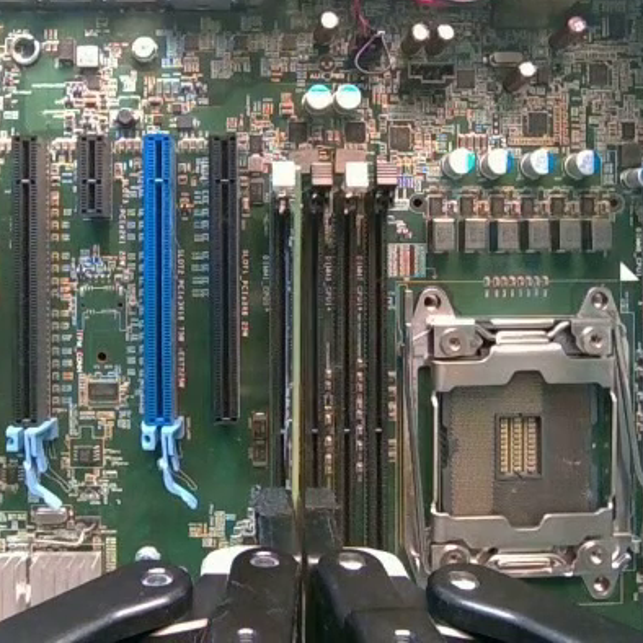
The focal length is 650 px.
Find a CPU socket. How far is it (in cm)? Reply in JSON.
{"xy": [519, 438], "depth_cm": 21.1}
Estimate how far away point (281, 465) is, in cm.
21.0
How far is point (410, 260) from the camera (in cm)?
21.2
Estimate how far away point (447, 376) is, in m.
0.205
